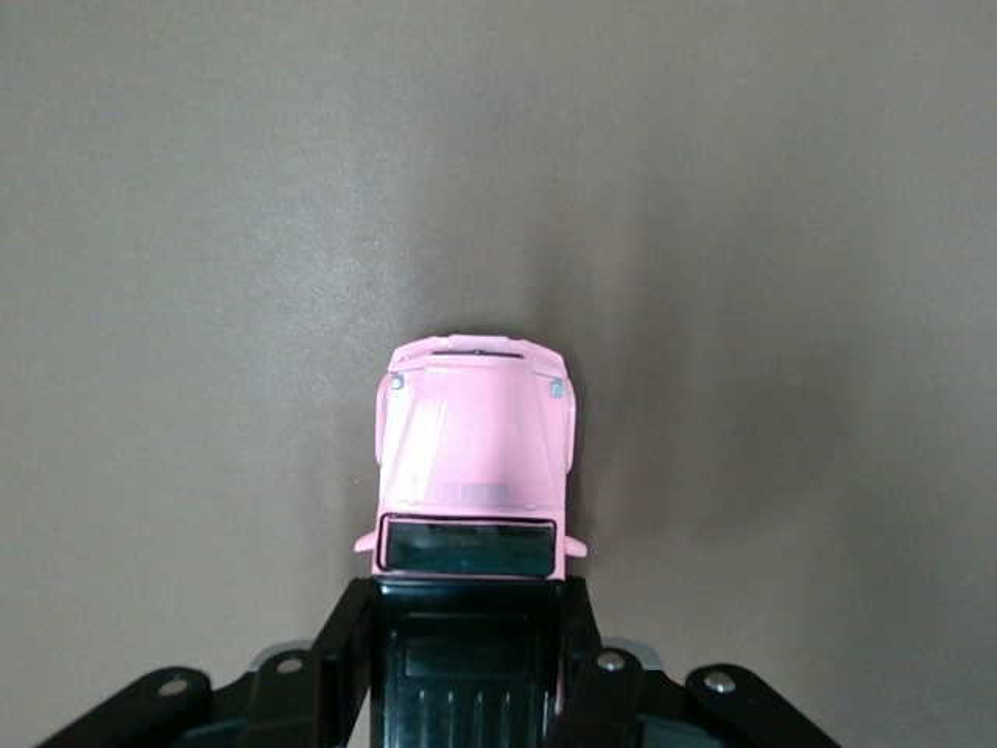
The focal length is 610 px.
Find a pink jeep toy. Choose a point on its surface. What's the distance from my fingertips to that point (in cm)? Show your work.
Where the fingertips would meet: at (465, 609), depth ≈ 16.4 cm
Pink jeep toy: at (475, 409), depth ≈ 14.3 cm
Forward = object depth - fingertip depth = 14.3 - 16.4 = -2.1 cm
Right of the fingertips ≈ 0.4 cm
Down from the fingertips ≈ -5.6 cm
Distance = √(forward² + right² + down²) = √((-2.1)² + 0.4² + (-5.6)²) = 6.0 cm
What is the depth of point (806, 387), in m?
0.177
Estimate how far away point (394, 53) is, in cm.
16.3
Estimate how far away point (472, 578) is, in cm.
13.4
